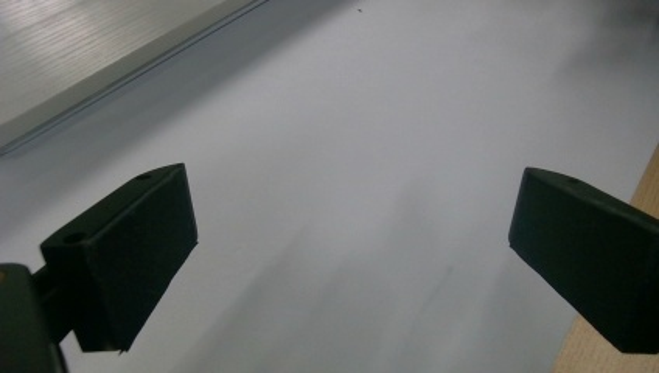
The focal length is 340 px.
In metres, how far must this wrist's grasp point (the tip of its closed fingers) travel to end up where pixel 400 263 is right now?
0.042

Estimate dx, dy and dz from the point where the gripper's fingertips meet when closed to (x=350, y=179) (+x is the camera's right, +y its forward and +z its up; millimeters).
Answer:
(0, 46, 5)

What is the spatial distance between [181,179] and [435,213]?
105 millimetres

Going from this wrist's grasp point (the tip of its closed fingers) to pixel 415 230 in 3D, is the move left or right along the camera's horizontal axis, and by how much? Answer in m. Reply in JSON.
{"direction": "right", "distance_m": 0.027}

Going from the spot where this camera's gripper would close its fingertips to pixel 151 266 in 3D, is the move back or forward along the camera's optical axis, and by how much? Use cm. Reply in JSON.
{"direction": "back", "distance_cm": 3.5}

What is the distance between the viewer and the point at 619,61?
0.673 feet

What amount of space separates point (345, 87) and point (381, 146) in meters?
0.045

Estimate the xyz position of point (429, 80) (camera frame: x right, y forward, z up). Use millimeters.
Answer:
(58, 194, 62)

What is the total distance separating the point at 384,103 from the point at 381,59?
0.037m

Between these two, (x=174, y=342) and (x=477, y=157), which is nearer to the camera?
(x=174, y=342)

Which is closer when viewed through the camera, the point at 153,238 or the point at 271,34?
the point at 153,238

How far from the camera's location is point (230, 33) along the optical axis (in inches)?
8.48

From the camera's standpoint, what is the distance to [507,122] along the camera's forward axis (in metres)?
0.177

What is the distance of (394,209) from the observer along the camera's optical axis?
0.149m

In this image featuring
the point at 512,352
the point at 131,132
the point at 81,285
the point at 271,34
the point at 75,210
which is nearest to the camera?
the point at 81,285

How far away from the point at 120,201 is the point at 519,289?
0.138 m

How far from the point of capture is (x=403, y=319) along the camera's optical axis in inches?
4.90

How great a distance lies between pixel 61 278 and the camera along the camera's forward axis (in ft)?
0.201

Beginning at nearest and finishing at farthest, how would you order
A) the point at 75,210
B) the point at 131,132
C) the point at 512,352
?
1. the point at 512,352
2. the point at 75,210
3. the point at 131,132

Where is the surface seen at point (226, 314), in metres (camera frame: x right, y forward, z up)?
(-0.039, 0.125, -0.048)

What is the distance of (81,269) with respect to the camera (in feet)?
0.199

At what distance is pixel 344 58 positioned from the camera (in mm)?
203

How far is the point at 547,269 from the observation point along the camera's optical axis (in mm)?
77

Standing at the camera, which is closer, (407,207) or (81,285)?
(81,285)

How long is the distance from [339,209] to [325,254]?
22 mm

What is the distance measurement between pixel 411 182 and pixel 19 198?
0.584 feet

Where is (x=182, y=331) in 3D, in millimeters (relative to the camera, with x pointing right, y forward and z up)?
(-53, 122, -53)
